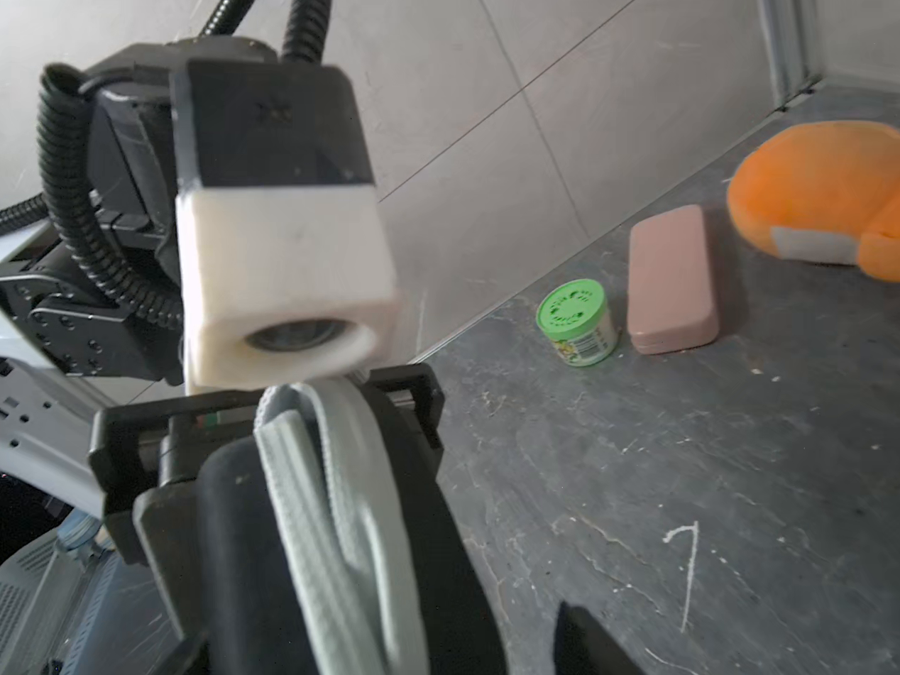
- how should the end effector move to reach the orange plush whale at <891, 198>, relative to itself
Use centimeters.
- Right 32.3 cm, up 3.3 cm and forward 26.8 cm.
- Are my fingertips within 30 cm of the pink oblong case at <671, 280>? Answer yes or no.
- No.
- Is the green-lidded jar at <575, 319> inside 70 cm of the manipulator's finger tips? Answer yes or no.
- Yes.
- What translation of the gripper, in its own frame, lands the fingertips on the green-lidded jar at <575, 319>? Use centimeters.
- Right 15.9 cm, down 8.5 cm and forward 35.5 cm.
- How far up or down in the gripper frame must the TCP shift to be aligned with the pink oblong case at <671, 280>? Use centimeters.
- Down 5.1 cm.
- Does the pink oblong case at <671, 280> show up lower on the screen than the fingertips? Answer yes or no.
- No.
